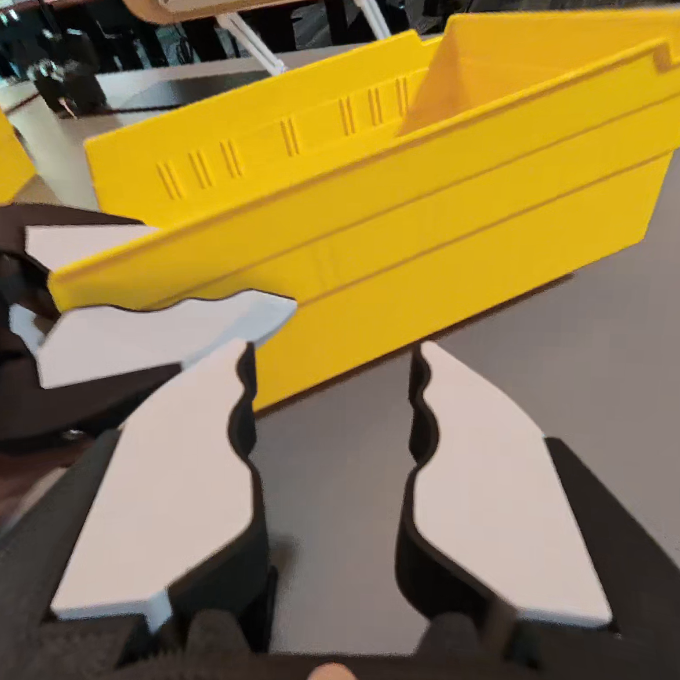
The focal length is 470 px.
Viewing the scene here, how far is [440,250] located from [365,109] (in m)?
0.200

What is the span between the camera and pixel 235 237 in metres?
0.169

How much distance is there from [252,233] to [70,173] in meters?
0.551

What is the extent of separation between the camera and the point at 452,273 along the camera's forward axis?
223mm

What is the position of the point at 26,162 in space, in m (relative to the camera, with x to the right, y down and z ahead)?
(-0.393, -0.219, 0.601)

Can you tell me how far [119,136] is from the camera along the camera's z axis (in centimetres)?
31.6

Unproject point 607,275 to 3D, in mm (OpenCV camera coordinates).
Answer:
(161, -37, 284)

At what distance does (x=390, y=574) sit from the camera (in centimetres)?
19.2

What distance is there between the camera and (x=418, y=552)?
70 mm

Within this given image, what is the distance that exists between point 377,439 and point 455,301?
0.264ft

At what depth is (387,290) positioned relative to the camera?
214mm

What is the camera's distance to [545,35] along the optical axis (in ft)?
0.919

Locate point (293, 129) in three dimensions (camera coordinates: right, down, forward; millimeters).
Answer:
(-34, -150, 349)

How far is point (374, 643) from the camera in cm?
17.5

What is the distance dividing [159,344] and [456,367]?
9.7 centimetres

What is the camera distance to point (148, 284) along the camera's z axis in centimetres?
16.7
